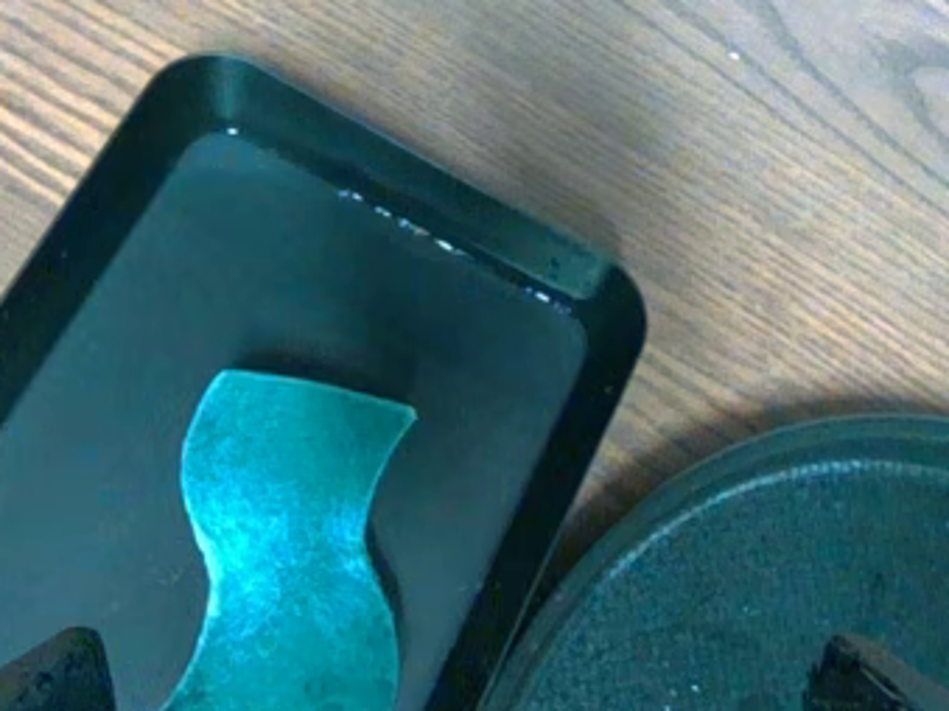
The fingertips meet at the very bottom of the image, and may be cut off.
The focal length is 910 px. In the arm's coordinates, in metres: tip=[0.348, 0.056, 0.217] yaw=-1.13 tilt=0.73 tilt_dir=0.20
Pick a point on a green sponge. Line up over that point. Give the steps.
Green sponge: pixel (292, 678)
Where the gripper would land: (323, 622)
Offset right in the picture ≈ -0.009 m
Offset up in the picture ≈ -0.016 m
Picture right, in the arm's axes = (cos(yaw), sin(yaw)) = (cos(-1.13), sin(-1.13)) = (0.427, -0.904)
Picture up, in the arm's axes = (-sin(yaw), cos(yaw)) = (0.904, 0.427)
Move = offset right × picture right + offset up × picture up = -0.009 × (0.427, -0.904) + (-0.016) × (0.904, 0.427) = (-0.018, 0.001) m
Target = tip + move = (0.348, 0.056) + (-0.018, 0.001) = (0.330, 0.057) m
Distance to move = √((-0.018)² + 0.001²) = 0.018 m
Lined up to begin with (within 0.02 m)? 0.018 < 0.02, so yes
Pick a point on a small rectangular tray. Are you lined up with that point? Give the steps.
Small rectangular tray: pixel (267, 244)
Where the gripper would land: (323, 622)
Offset right in the picture ≈ -0.025 m
Offset up in the picture ≈ 0.133 m
Picture right, in the arm's axes = (cos(yaw), sin(yaw)) = (cos(-1.13), sin(-1.13)) = (0.427, -0.904)
Picture up, in the arm's axes = (-sin(yaw), cos(yaw)) = (0.904, 0.427)
Move = offset right × picture right + offset up × picture up = -0.025 × (0.427, -0.904) + 0.133 × (0.904, 0.427) = (0.110, 0.079) m
Target = tip + move = (0.348, 0.056) + (0.110, 0.079) = (0.458, 0.135) m
Distance to move = √(0.110² + 0.079²) = 0.135 m
Lined up (within 0.02 m)? 0.135 ≥ 0.02, so no
